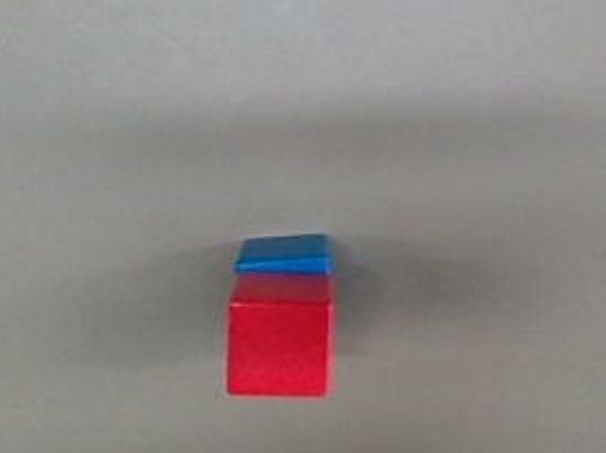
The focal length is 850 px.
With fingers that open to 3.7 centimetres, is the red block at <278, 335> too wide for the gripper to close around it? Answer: yes
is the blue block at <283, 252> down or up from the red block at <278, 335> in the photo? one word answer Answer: up
